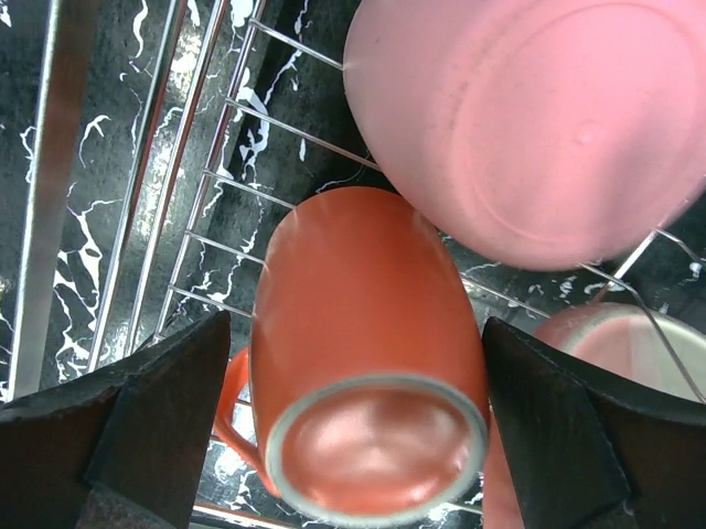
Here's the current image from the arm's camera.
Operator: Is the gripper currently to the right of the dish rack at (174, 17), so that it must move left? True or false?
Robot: True.
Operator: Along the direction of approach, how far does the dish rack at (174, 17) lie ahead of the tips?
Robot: About 4.2 inches.
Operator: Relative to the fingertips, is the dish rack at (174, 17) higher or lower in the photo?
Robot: Higher.
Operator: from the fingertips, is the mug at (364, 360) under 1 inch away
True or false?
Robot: False.
